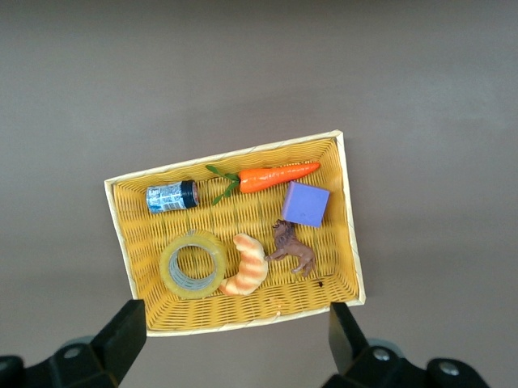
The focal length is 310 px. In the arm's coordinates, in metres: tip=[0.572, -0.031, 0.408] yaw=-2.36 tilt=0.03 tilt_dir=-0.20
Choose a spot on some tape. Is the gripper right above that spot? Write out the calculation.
Tape: at (171, 269)
Where the gripper would land: (257, 208)
Offset right in the picture ≈ -0.149 m
Offset up in the picture ≈ -0.099 m
Picture right, in the arm's axes = (cos(yaw), sin(yaw)) = (cos(-2.36), sin(-2.36)) = (-0.710, -0.704)
Picture up, in the arm's axes = (-sin(yaw), cos(yaw)) = (0.704, -0.710)
Move = offset right × picture right + offset up × picture up = -0.149 × (-0.710, -0.704) + (-0.099) × (0.704, -0.710) = (0.036, 0.175) m
Goal = tip + move = (0.572, -0.031) + (0.036, 0.175) = (0.608, 0.144) m
Distance to move = √(0.036² + 0.175²) = 0.179 m
Lined up (within 0.02 m)? 0.179 ≥ 0.02, so no
